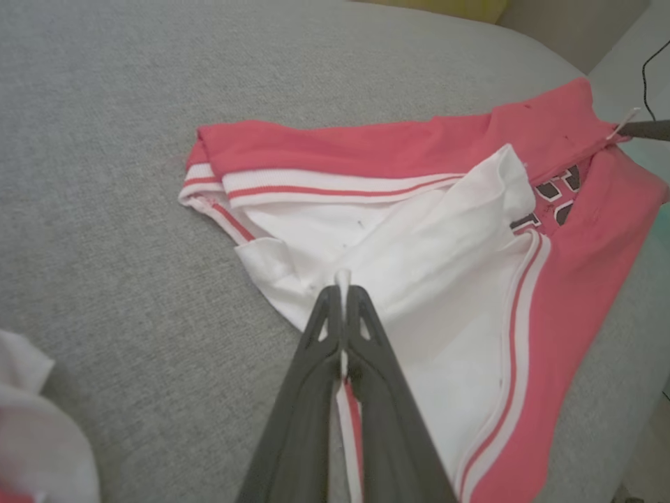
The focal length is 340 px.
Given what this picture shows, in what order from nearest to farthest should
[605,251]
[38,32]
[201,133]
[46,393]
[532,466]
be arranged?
[46,393], [532,466], [201,133], [38,32], [605,251]

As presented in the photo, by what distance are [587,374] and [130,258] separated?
0.803 ft

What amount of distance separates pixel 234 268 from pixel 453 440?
0.351 ft

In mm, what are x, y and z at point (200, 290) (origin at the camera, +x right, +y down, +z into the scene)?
(-50, 15, 129)

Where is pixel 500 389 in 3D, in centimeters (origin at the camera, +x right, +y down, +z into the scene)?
(6.9, 5.8, 13.7)

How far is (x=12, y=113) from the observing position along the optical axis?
0.146 m

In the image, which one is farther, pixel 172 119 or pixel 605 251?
pixel 605 251

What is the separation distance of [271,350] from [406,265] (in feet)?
0.205

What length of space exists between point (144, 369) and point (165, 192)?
0.074 meters

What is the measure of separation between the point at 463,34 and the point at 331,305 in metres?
0.474

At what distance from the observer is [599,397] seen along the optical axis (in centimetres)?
19.1

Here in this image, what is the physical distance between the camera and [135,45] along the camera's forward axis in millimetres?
199

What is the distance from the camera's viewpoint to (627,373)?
0.216 metres

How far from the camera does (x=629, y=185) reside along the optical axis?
0.284 m

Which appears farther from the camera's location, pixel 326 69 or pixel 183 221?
pixel 326 69

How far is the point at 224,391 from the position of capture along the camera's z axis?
0.373 feet

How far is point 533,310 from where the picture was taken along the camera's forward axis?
0.164 m

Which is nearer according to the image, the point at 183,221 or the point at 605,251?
the point at 183,221

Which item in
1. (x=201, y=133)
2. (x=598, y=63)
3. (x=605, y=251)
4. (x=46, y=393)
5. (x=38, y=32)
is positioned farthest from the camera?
(x=598, y=63)

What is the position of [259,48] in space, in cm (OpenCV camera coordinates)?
(-5.1, -13.9, 23.9)

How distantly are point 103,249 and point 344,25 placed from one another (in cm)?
29.3

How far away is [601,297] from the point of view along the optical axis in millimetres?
206

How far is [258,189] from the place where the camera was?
0.471 ft
